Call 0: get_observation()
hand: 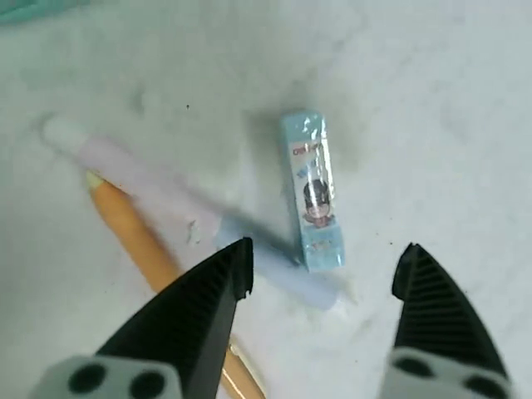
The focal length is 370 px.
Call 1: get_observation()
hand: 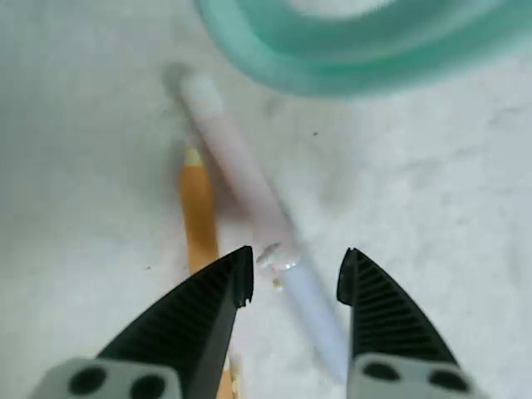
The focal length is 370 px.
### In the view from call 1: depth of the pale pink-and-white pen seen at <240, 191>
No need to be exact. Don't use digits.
thirteen centimetres

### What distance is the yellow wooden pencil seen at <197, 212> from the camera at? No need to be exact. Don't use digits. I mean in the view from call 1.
thirteen centimetres

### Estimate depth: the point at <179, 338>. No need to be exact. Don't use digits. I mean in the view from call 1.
nine centimetres

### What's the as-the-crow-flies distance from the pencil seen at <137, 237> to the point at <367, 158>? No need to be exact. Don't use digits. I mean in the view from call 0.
ten centimetres

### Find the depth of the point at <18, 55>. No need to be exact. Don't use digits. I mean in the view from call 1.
eleven centimetres

